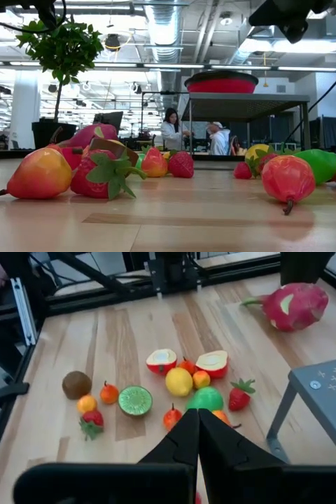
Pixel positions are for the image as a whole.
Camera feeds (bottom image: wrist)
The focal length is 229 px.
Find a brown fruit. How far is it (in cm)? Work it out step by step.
Pixel: (76, 383)
Edge pixels: (63, 391), (89, 378)
Size in pixels = sqrt((89 - 63)^2 + (391 - 378)^2) = 29 px
Physical size: about 4.8 cm
Distance = focal length * physical size / size in pixels = 229 * 4.8 / 29 = 37.9 cm
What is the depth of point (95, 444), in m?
0.336
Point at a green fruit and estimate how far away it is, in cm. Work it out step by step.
Pixel: (205, 398)
Edge pixels: (192, 397), (222, 399)
Size in pixels = sqrt((222 - 192)^2 + (399 - 397)^2) = 30 px
Physical size: about 4.7 cm
Distance = focal length * physical size / size in pixels = 229 * 4.7 / 30 = 35.9 cm
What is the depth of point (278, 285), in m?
0.578
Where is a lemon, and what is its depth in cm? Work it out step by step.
Pixel: (179, 381)
Edge pixels: (179, 367), (179, 396)
Size in pixels = 396 - 367 = 29 px
Physical size: about 4.7 cm
Distance = focal length * physical size / size in pixels = 229 * 4.7 / 29 = 37.1 cm
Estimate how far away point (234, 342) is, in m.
0.454
